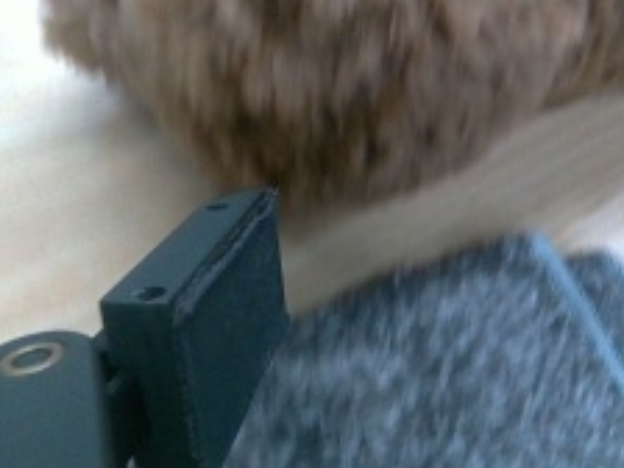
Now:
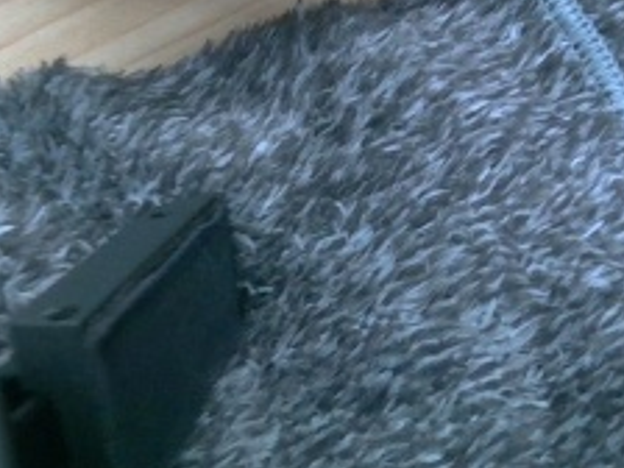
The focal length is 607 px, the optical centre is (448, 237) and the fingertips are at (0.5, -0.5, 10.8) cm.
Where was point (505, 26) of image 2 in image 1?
[528, 293]
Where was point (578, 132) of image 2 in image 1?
[577, 375]
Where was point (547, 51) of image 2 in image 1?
[555, 313]
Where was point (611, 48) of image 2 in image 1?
[592, 309]
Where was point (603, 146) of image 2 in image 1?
[593, 384]
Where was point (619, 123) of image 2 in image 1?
[602, 370]
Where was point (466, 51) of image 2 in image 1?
[503, 309]
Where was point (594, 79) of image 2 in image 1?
[585, 336]
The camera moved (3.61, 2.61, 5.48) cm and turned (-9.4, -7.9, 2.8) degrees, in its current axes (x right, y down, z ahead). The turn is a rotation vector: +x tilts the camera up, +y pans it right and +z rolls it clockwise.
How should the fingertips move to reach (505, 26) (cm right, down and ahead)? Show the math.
Match in image 1: (528, 293)
Lens distortion: small
Without the rotation = (528, 293) rotated by (9.4, 7.9, -2.8) degrees = (616, 187)
Shift in y = 187 - 26 = 161 px
Pixels from centre = 187 - 237 = -50 px
Depth = (focal length * move down - pixels from centre * move ahead) / shift = (607 * 2.61 - (-50) * 5.48) / 161 = (1584.27 - (-274)) / 161 = 1858.27 / 161 = 11.5 cm
Right of the camera = (x - centre x) * depth / focal length = (505 - 448) * 11.5 / 607 = 1.1 cm
Down from the camera = (y - centre y) * depth / focal length = (26 - 237) * 11.5 / 607 = -4.0 cm
Offset = (right, down, depth) - fingertips = (1.1, -4.0, 11.5) - (0.5, -0.5, 10.8) = (0.6, -3.5, 0.7) cm
Between the fingers? no
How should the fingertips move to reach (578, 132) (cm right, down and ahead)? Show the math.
Match in image 1: (577, 375)
Lens distortion: small
Without the rotation = (577, 375) rotated by (9.4, 7.9, -2.8) degrees = (668, 268)
Shift in y = 268 - 132 = 136 px
Pixels from centre = 268 - 237 = 31 px
Depth = (focal length * move down - pixels from centre * move ahead) / shift = (607 * 2.61 - 31 * 5.48) / 136 = (1584.27 - 169.88) / 136 = 1414.39 / 136 = 10.4 cm
Right of the camera = (x - centre x) * depth / focal length = (578 - 448) * 10.4 / 607 = 2.2 cm
Down from the camera = (y - centre y) * depth / focal length = (132 - 237) * 10.4 / 607 = -1.8 cm
Offset = (right, down, depth) - fingertips = (2.2, -1.8, 10.4) - (0.5, -0.5, 10.8) = (1.7, -1.3, -0.4) cm
Between the fingers? maybe
